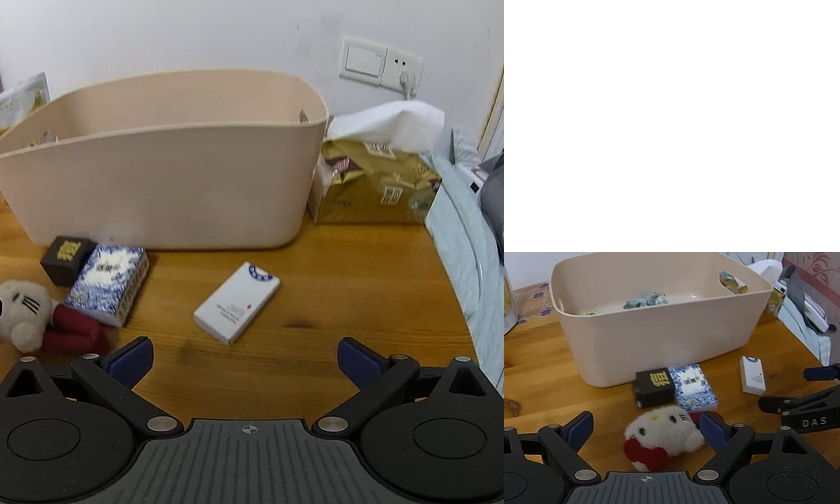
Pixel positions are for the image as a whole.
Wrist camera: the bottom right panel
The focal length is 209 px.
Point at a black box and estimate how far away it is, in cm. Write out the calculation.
Position in the image: (654, 387)
Edges: (633, 391), (674, 384)
Span in pixels = √((674 - 633)² + (391 - 384)²) = 42 px
Actual span ≈ 4.6 cm
Distance = focal length × actual span / span in pixels = 209 × 4.6 / 42 = 22.9 cm
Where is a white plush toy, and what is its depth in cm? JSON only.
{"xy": [665, 437], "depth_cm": 17.2}
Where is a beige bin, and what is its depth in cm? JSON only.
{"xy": [662, 333], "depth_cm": 20.7}
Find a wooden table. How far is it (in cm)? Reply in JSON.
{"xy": [517, 377], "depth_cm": 26.8}
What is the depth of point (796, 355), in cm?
32.2
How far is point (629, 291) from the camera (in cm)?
37.3
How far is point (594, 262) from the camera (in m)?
0.310
